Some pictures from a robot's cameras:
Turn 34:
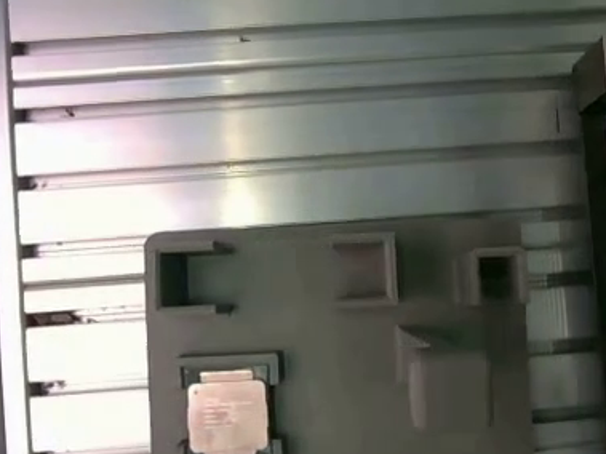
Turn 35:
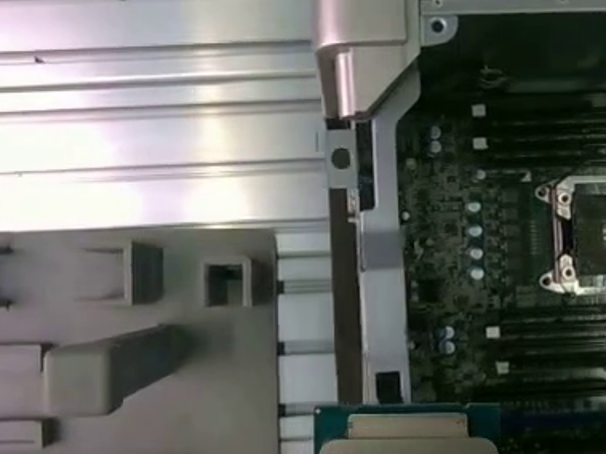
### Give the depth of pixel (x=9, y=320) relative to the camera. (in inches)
16.6 in.

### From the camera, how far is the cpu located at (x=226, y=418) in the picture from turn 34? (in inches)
13.7 in.

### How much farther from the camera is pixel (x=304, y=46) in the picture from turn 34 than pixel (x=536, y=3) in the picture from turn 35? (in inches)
5.4 in.

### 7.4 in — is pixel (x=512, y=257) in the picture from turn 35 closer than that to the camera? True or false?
False.

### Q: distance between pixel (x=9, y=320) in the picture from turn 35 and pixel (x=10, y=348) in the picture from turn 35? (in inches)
0.9 in.

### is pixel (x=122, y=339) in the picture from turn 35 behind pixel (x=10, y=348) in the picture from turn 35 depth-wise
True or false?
False.

